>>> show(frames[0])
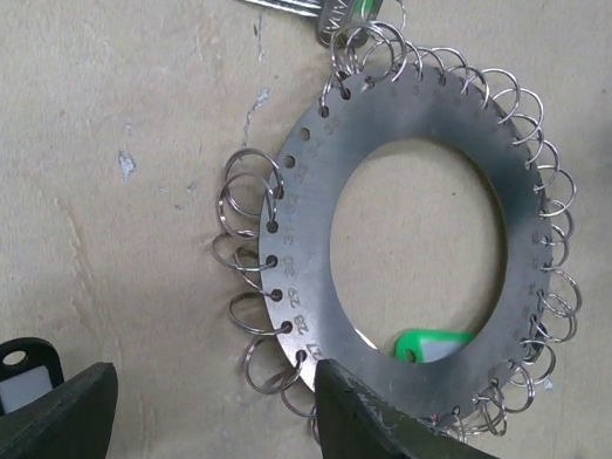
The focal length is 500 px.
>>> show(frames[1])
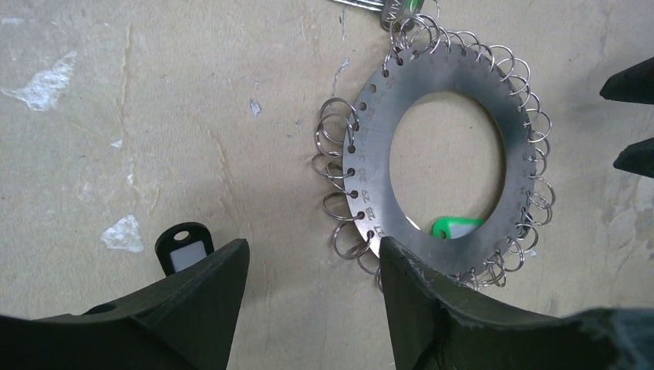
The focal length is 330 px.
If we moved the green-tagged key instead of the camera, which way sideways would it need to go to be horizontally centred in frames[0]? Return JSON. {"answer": "left"}
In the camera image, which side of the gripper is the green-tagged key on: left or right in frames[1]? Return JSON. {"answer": "right"}
